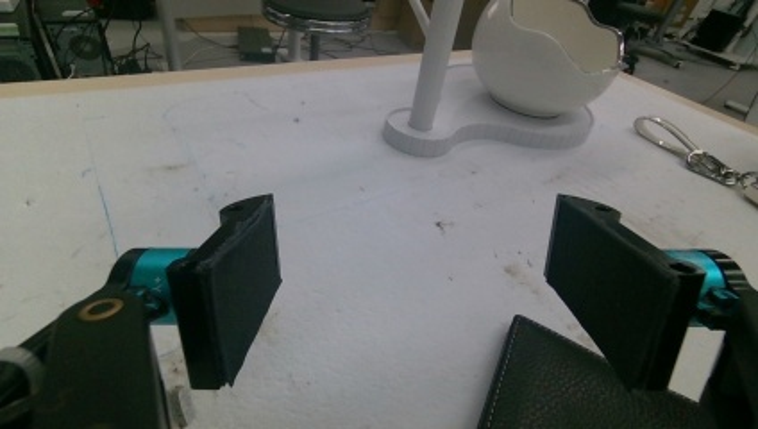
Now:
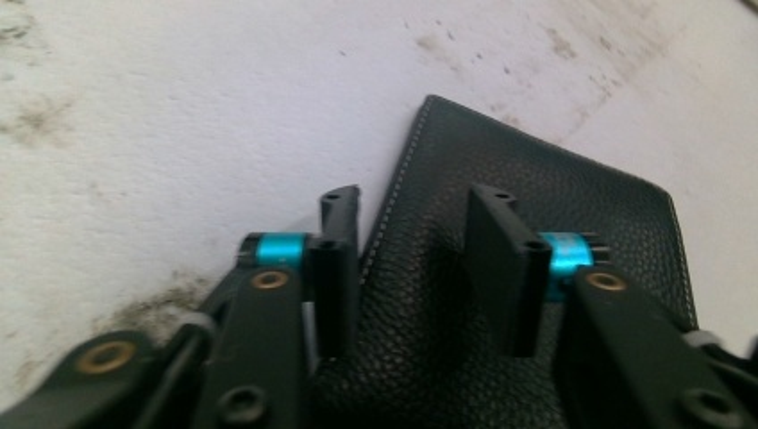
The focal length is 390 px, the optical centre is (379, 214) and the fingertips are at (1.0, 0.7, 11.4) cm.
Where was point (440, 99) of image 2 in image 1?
[525, 318]
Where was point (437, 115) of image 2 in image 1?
[524, 332]
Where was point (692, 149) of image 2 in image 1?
out of view
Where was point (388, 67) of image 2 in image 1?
[484, 290]
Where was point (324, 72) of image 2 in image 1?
[438, 293]
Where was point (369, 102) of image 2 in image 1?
[471, 320]
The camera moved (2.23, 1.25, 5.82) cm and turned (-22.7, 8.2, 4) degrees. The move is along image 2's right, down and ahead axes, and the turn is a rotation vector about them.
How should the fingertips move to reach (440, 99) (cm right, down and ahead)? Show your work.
Same point in image 1: (525, 318)
Lens distortion: small
Corrected for the turn = (525, 318) rotated by (22.7, -8.2, -4) degrees = (463, 152)
Disparity in y = 152 - 99 = 53 px
Pixels from centre = 152 - 214 = -62 px
Depth = (focal length * move down - pixels from centre * move ahead) / disparity = (390 * 1.25 - (-62) * 5.82) / 53 = (487.5 - (-360.84)) / 53 = 848.34 / 53 = 16.0 cm
Right of the camera = (x - centre x) * depth / focal length = (440 - 379) * 16.0 / 390 = 2.5 cm
Down from the camera = (y - centre y) * depth / focal length = (99 - 214) * 16.0 / 390 = -4.7 cm
Offset = (right, down, depth) - fingertips = (2.5, -4.7, 16.0) - (1.0, 0.7, 11.4) = (1.5, -5.4, 4.6) cm
Between the fingers? no
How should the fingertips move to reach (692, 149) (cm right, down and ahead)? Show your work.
Same point in image 1: out of view, so can't triangulate
Depth by eye: about 18.1 cm
Right of the camera: about 14.7 cm
Down from the camera: about -3.1 cm
Offset = (right, down, depth) - fingertips = (14.7, -3.1, 18.1) - (1.0, 0.7, 11.4) = (13.7, -3.8, 6.7) cm
Between the fingers? no
